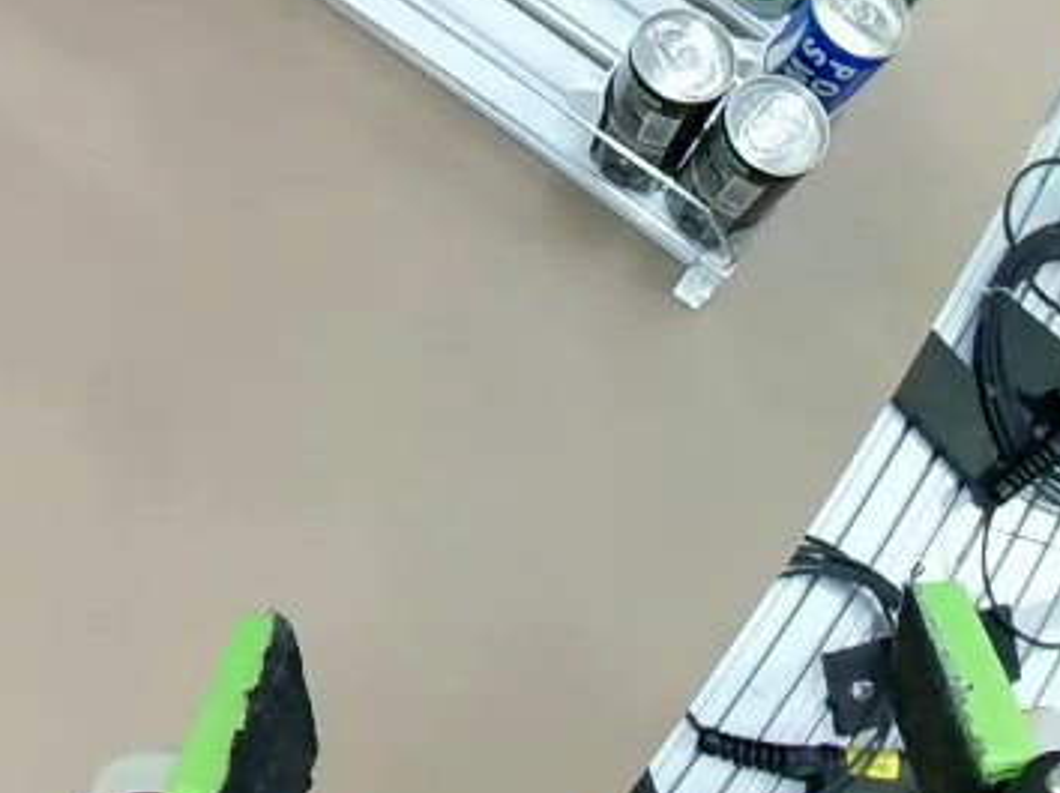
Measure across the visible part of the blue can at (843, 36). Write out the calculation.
Actual span ~ 4.7 cm
Edge pixels: (801, 6), (881, 64)
Span in pixels = sqrt((881 - 801)**2 + (64 - 6)**2) = 99 px
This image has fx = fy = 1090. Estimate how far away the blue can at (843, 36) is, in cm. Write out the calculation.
Distance = focal length * actual span / span in pixels = 1090 * 4.7 / 99 = 51.7 cm
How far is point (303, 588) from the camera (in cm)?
53.4
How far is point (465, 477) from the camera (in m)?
0.56
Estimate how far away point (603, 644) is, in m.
0.55
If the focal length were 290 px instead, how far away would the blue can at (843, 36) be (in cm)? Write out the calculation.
Distance = focal length * actual span / span in pixels = 290 * 4.7 / 99 = 13.8 cm
